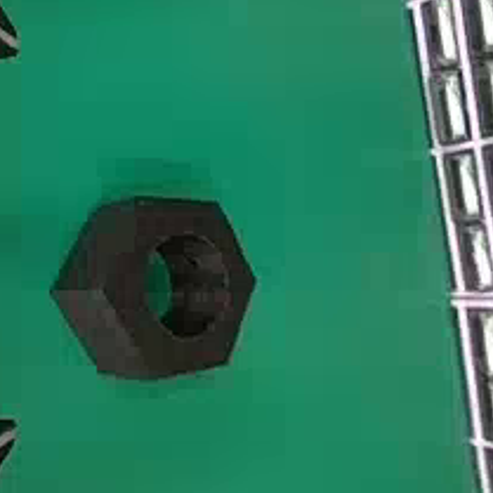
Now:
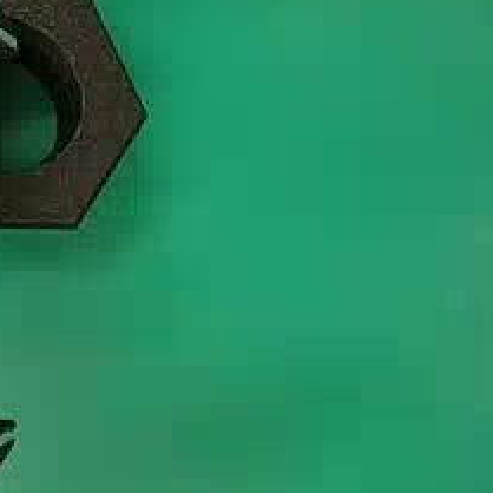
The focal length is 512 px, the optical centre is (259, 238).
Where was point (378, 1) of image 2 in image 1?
[340, 156]
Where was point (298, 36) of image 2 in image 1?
[298, 190]
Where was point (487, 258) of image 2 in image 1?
[420, 325]
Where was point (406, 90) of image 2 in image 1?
[362, 215]
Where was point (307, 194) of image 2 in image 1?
[314, 302]
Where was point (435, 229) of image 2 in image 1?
[388, 311]
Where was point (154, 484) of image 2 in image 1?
out of view
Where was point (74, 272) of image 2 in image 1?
[187, 389]
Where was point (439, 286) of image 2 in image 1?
[395, 352]
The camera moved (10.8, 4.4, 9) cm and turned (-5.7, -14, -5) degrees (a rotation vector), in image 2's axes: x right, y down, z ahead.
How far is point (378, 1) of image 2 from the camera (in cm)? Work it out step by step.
In image 1: (340, 156)
Lens distortion: small
Without the rotation = (340, 156) rotated by (5.7, 14, 5) degrees = (490, 108)
Shift in x = 490 - 378 = 112 px
Pixels from centre = 490 - 259 = 231 px
Depth = (focal length * move right - pixels from centre * move ahead) / shift = (512 * 10.8 - 231 * 9) / 112 = (5529.6 - 2079) / 112 = 3450.6 / 112 = 30.8 cm
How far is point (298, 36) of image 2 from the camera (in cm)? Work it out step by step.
In image 1: (298, 190)
Lens distortion: small
Without the rotation = (298, 190) rotated by (5.7, 14, 5) degrees = (437, 143)
Shift in x = 437 - 298 = 139 px
Pixels from centre = 437 - 259 = 178 px
Depth = (focal length * move right - pixels from centre * move ahead) / shift = (512 * 10.8 - 178 * 9) / 139 = (5529.6 - 1602) / 139 = 3927.6 / 139 = 28.3 cm
